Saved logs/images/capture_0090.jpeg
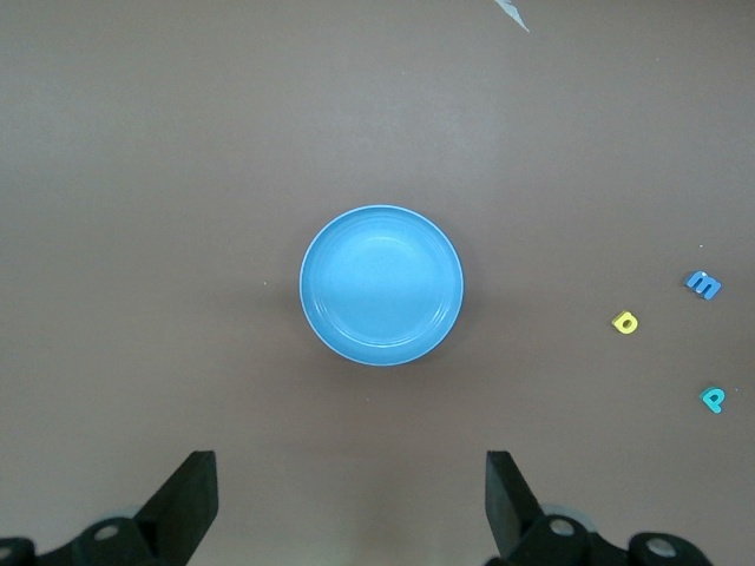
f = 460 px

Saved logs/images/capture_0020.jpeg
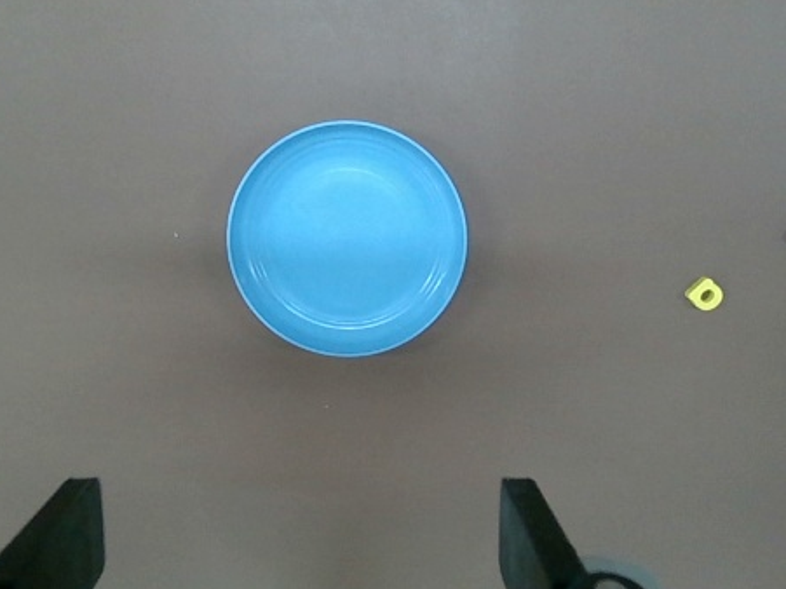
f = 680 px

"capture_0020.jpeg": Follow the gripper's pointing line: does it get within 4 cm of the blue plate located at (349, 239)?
yes
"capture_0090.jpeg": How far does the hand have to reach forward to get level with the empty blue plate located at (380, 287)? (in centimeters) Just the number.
40.8
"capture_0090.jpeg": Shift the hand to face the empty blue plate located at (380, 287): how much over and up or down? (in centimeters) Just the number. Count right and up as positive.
(+0.9, +2.8)
